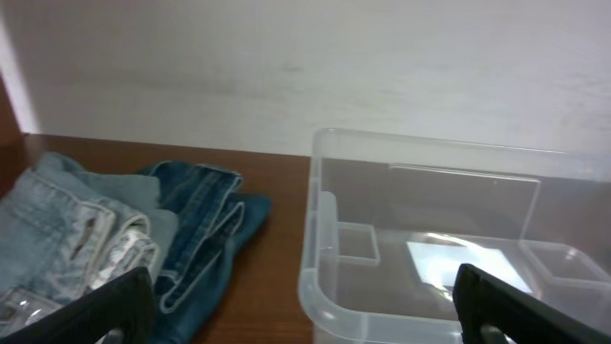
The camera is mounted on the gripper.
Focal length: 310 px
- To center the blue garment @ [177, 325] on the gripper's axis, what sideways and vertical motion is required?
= left: 10.5 centimetres, then down: 15.1 centimetres
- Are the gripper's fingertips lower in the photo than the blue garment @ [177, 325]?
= nope
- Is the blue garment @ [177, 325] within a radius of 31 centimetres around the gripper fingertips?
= yep
